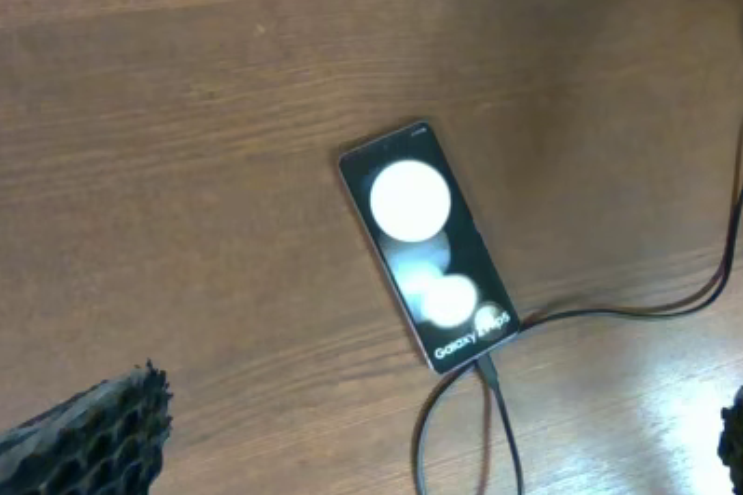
Operator: Horizontal alignment with the black phone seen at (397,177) requires moving which way, left or right? Tell me briefly.
Robot: The black phone? left.
Operator: Is the gripper going to be short of the black phone even after moving 69 cm in the direction it points? (Y/N)
Robot: N
